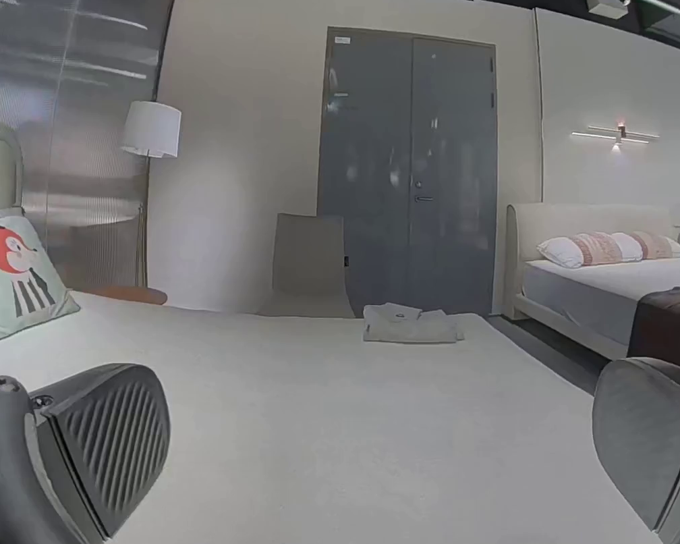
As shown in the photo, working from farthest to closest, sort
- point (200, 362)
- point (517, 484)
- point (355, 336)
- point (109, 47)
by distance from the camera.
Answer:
point (109, 47) > point (355, 336) > point (200, 362) > point (517, 484)

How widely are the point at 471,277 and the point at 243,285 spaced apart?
5.908 ft

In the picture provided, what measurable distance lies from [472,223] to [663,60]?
298.1 cm

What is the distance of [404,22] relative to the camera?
2614mm

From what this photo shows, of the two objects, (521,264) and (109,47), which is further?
(521,264)

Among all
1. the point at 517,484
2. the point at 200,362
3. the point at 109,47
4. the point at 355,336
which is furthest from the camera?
the point at 109,47

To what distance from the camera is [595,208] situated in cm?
276.8

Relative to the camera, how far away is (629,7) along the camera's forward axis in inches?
101.16

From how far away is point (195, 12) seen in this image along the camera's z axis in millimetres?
2564

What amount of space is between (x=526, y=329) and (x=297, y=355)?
2248 mm

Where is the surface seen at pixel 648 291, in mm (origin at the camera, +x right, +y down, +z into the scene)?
(1492, 187, 1495)

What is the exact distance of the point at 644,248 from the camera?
2406mm

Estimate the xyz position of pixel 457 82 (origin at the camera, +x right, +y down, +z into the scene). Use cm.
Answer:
(94.6, -151.5, 272.2)

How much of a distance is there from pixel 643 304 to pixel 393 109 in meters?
2.228

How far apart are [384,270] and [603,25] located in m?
3.249

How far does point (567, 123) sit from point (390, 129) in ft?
5.315

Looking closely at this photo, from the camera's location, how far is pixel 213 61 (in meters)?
2.646

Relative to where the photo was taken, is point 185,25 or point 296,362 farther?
point 185,25

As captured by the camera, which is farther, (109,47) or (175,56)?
(175,56)

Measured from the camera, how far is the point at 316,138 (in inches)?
109.44

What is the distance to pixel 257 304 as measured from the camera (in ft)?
9.738

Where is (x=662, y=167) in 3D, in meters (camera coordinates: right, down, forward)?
(3.259, -0.871, 2.857)

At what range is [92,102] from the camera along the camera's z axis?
188.4 cm
